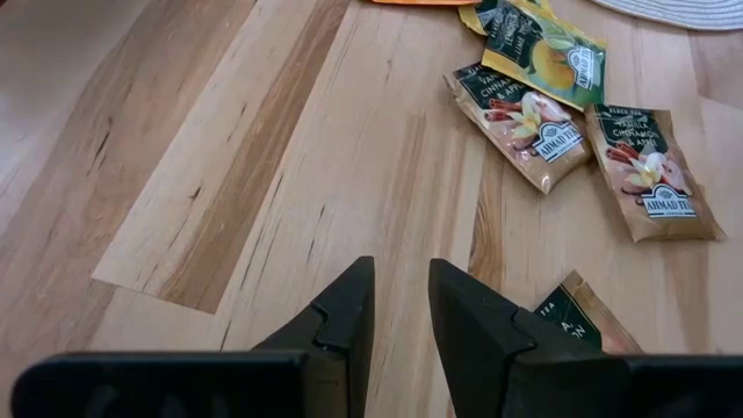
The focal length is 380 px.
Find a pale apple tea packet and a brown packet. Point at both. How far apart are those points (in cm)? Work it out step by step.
Pale apple tea packet: pixel (535, 128), depth ≈ 18.4 cm
Brown packet: pixel (666, 213), depth ≈ 17.9 cm
Gap in the image plane ≈ 7.4 cm
Depth gap = 18.4 - 17.9 = 0.5 cm
Total distance = √(gap in the image plane² + depth gap²) = √(7.4² + 0.5²) = 7.4 cm
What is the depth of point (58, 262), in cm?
12.7
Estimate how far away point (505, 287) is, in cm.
15.5
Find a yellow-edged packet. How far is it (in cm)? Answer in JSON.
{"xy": [478, 21], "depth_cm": 21.2}
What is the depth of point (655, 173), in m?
0.19
